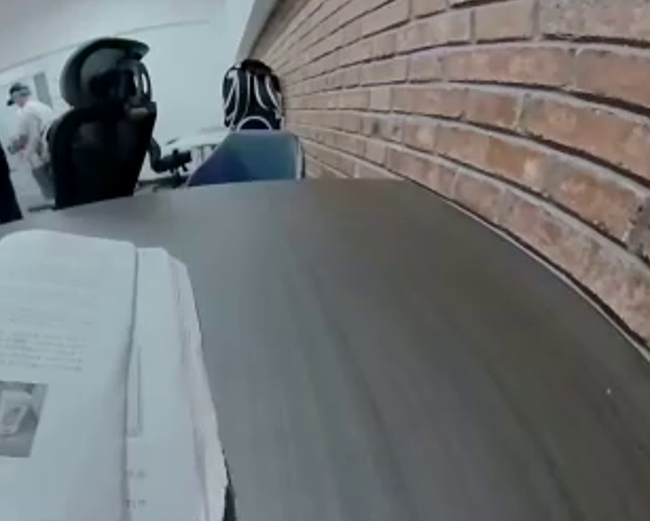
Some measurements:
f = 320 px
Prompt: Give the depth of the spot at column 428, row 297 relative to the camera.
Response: about 25.9cm

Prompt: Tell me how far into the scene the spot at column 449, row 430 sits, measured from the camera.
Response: about 14.2cm

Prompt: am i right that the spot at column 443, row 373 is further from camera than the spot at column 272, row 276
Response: no

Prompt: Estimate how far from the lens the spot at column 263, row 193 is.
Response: about 52.2cm

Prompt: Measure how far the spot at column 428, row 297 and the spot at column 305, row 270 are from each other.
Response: about 9.9cm

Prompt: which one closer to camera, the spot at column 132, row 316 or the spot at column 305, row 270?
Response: the spot at column 132, row 316

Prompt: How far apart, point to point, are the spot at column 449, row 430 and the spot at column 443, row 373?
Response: about 4.1cm

